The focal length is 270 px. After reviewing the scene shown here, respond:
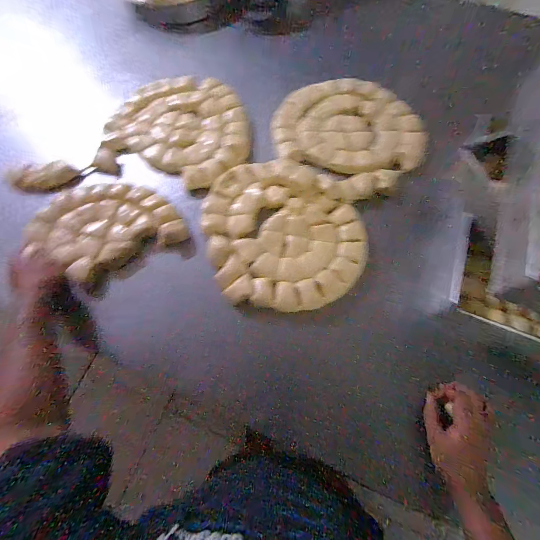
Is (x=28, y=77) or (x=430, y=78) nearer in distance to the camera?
(x=430, y=78)

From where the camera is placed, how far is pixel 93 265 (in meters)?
0.466

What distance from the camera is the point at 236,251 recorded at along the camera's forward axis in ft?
1.560

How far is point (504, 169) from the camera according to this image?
16.03 inches

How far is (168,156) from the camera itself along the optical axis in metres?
0.554

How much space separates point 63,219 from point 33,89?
0.979 meters

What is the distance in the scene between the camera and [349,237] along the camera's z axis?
1.586 feet

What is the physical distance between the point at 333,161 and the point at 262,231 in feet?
0.727

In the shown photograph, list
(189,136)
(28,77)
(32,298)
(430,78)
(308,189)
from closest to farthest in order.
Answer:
(32,298)
(308,189)
(189,136)
(430,78)
(28,77)

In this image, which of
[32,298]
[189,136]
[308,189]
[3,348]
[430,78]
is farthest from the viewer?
[430,78]

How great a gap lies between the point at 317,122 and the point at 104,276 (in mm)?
510

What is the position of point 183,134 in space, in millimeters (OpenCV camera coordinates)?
(-181, -281, 570)

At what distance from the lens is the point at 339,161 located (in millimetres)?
556

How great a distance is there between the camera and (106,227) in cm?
49.1

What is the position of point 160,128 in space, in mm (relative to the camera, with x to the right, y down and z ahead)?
(-229, -296, 572)

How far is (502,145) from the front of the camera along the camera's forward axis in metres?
0.413

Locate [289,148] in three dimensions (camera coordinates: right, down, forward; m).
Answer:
(0.040, -0.248, 0.560)

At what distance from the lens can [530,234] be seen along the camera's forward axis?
37.0cm

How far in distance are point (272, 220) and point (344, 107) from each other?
315 mm

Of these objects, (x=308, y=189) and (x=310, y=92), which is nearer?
(x=308, y=189)

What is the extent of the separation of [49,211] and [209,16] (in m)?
0.847

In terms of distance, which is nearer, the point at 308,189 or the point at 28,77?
the point at 308,189

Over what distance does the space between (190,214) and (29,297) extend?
26.7cm
